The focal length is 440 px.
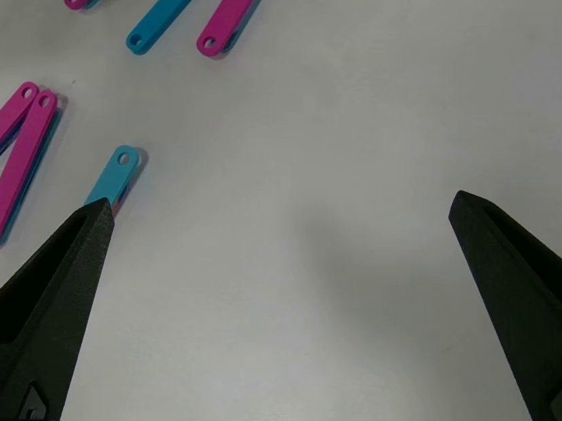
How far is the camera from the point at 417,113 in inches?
10.98

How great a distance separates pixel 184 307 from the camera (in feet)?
0.900

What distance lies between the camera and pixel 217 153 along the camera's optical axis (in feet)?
0.976

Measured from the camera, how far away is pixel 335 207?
0.273 meters

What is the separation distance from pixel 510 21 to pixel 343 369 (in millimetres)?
233

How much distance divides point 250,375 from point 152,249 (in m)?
0.104

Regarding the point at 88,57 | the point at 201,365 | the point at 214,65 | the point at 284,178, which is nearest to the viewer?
the point at 201,365

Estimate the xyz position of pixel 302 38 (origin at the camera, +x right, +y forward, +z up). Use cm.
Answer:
(1.4, 30.7, 11.7)

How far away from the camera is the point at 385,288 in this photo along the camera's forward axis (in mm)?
255

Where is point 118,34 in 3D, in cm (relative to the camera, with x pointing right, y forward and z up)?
(-12.8, 34.1, 13.8)

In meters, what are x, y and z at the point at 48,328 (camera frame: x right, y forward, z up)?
(-0.046, 0.082, -0.023)

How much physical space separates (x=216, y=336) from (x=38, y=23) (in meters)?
0.303

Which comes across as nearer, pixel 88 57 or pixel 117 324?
pixel 117 324

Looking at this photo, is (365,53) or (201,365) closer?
(201,365)

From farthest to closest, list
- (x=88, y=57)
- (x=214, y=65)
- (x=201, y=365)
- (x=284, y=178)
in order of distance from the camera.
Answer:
(x=88, y=57), (x=214, y=65), (x=284, y=178), (x=201, y=365)

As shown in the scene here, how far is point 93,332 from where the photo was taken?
11.09 inches

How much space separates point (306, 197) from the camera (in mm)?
278

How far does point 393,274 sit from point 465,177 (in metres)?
0.070

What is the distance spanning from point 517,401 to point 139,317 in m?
0.220

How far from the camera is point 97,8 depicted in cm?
35.1

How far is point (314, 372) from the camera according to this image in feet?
0.819

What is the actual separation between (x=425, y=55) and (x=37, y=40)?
30.4 centimetres
